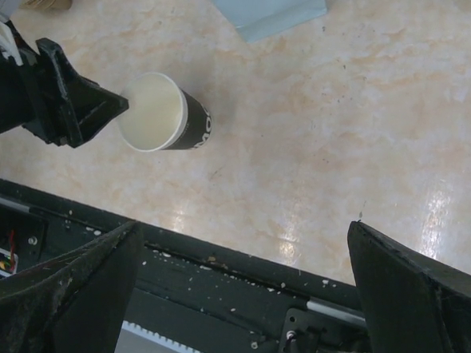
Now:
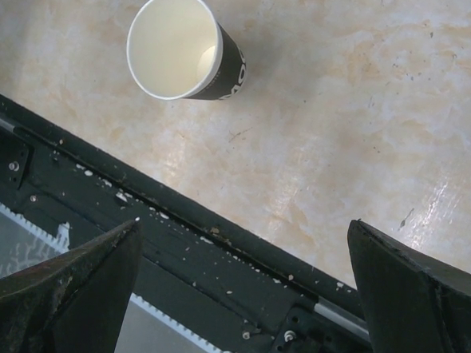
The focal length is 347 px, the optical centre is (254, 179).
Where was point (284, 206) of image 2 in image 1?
[264, 223]
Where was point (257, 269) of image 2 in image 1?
[252, 283]
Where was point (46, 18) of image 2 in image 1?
hidden
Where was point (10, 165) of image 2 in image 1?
[29, 240]
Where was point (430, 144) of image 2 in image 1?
[365, 147]
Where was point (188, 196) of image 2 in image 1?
[184, 233]
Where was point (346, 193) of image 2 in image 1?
[310, 201]
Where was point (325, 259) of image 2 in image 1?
[306, 260]
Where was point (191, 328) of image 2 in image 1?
[206, 352]
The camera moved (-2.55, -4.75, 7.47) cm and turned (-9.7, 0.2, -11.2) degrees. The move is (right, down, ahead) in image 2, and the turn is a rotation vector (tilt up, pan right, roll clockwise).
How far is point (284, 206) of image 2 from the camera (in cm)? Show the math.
In image 1: (264, 223)
Lens distortion: small
Without the rotation = (264, 223) rotated by (9.7, -0.2, 11.2) degrees = (260, 165)
Shift in y = 165 - 206 = -41 px
Pixels from centre = 165 - 179 = -14 px
Depth = (focal length · move down - pixels from centre · move ahead) / shift = (347 · (-4.75) - (-14) · 7.47) / (-41) = (-1648.25 - (-104.58)) / (-41) = -1543.67 / (-41) = 37.7 cm
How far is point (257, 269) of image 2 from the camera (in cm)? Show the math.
In image 1: (252, 283)
Lens distortion: small
Without the rotation = (252, 283) rotated by (9.7, -0.2, 11.2) degrees = (237, 219)
Shift in y = 219 - 269 = -50 px
Pixels from centre = 219 - 179 = 40 px
Depth = (focal length · move down - pixels from centre · move ahead) / shift = (347 · (-4.75) - 40 · 7.47) / (-50) = (-1648.25 - 298.8) / (-50) = -1947.05 / (-50) = 38.9 cm
